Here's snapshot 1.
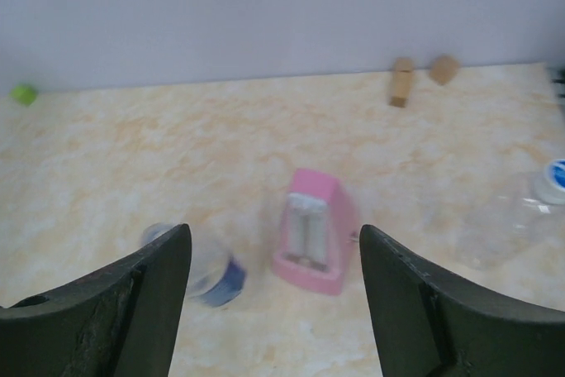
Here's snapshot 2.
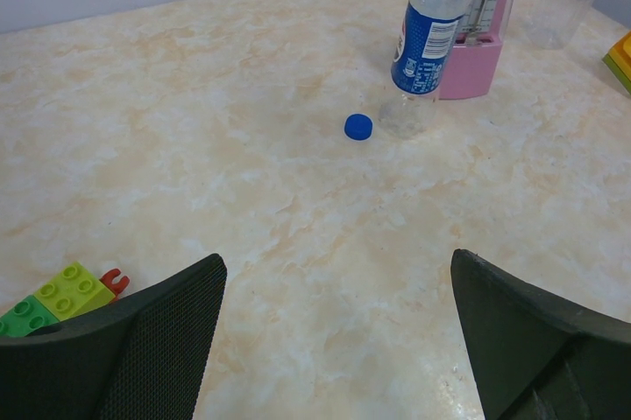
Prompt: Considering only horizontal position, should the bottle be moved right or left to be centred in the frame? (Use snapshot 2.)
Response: left

